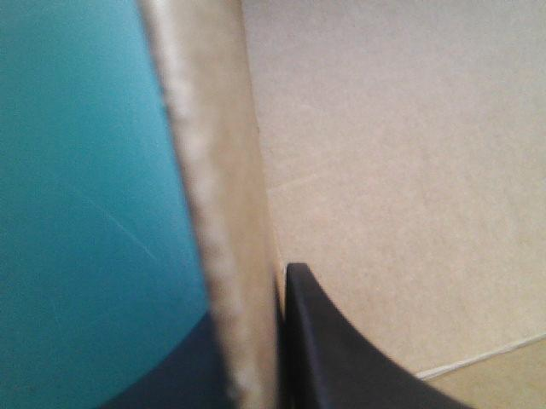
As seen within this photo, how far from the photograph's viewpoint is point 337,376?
0.217 feet

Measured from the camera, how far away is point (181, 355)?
0.074 metres

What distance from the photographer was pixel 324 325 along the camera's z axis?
0.083 meters

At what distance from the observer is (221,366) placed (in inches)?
2.74

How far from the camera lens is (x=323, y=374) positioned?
0.219ft

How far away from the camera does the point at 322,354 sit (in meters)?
0.073

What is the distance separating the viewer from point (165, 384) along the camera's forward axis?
6.4 cm
